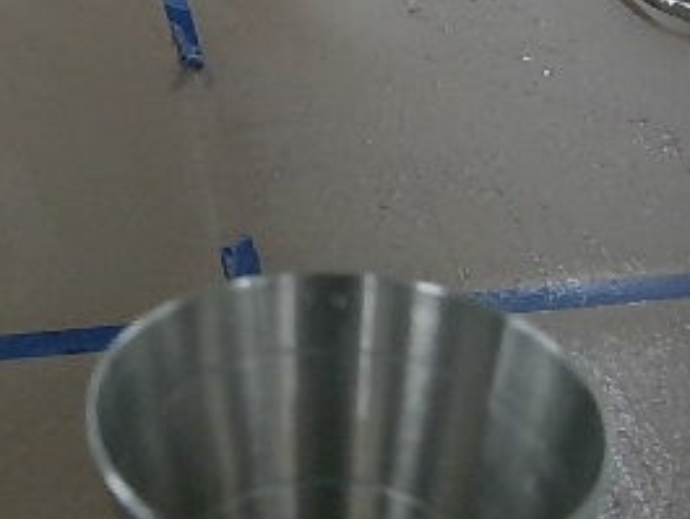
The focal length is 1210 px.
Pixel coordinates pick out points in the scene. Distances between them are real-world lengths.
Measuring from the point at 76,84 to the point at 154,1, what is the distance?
0.085m

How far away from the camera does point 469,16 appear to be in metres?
0.505

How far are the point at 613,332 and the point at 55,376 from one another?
14.6cm

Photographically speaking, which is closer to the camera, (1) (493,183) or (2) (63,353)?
(2) (63,353)

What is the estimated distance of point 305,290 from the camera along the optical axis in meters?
0.215

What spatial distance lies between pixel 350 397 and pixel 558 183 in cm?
19.5

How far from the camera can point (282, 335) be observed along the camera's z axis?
21.5 centimetres

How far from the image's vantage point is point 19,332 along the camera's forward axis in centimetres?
31.9

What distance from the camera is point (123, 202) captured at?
374mm

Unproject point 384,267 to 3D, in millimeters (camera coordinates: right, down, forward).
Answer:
(11, 2, 350)

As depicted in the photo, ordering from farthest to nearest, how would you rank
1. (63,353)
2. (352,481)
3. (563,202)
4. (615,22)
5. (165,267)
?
(615,22), (563,202), (165,267), (63,353), (352,481)

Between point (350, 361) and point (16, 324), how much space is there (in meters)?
0.137

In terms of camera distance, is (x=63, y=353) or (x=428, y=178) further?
(x=428, y=178)

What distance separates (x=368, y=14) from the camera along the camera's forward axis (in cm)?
50.4

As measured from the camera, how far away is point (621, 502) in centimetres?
28.0

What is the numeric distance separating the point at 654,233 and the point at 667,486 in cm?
10.7

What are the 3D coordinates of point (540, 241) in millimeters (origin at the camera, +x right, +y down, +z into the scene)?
(57, -6, 365)

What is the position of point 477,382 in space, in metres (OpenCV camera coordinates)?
(0.022, 0.020, 0.211)

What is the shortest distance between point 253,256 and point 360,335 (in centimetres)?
14.1

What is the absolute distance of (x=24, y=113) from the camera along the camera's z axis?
0.421 metres

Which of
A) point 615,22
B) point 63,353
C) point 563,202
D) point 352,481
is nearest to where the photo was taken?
point 352,481

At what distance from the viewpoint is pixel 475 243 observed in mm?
363
